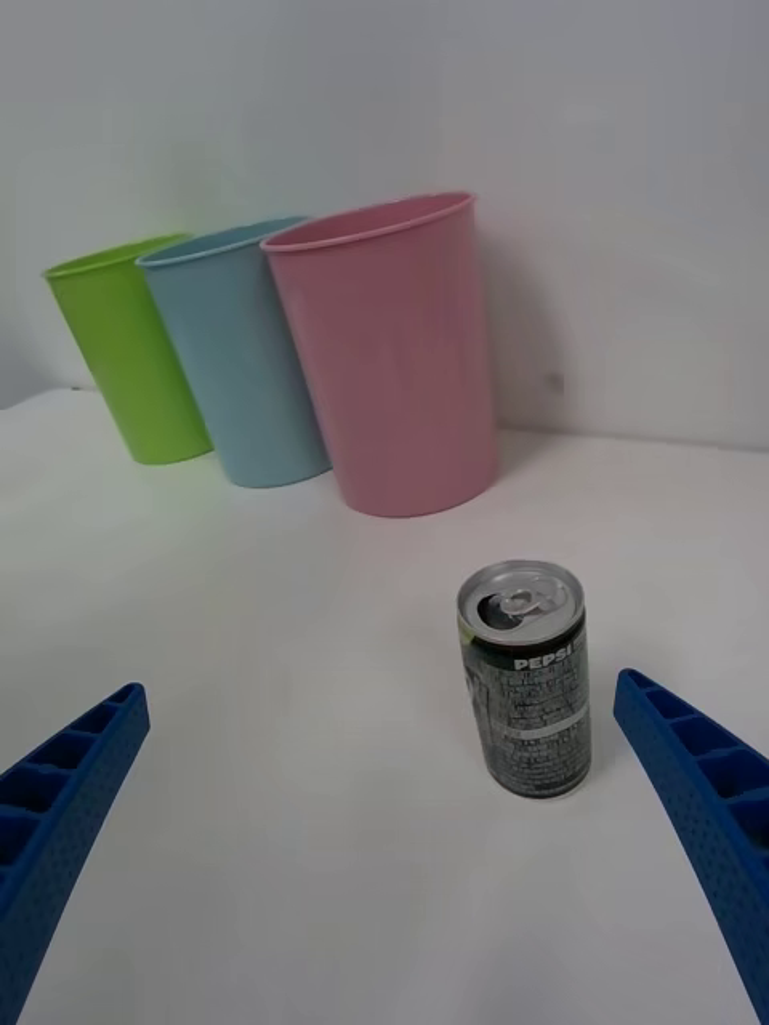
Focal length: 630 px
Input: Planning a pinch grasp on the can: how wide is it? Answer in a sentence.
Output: The true width of the can is 5.1 centimeters.
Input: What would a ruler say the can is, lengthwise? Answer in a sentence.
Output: The actual length of the can is close to 11.1 centimeters.
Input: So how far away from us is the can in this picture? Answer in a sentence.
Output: The can sits 24.8 centimeters from the camera.
